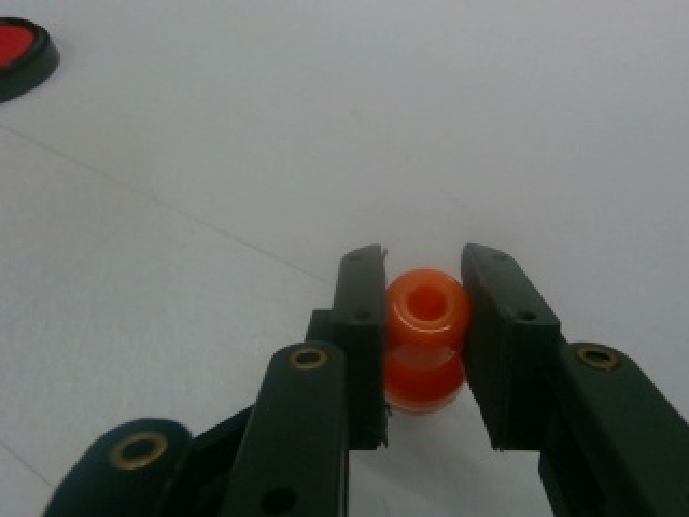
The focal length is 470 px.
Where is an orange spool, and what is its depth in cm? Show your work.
Pixel: (429, 309)
Endpoints: (425, 413), (430, 271)
Size in the image = √((430 − 425)² + (413 − 271)²) = 142 px
Physical size ≈ 2.9 cm
Distance from the camera = focal length × physical size / size in the image = 470 × 2.9 / 142 = 9.6 cm
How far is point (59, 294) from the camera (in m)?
0.166
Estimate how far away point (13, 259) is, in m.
0.176
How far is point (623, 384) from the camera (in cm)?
6.5
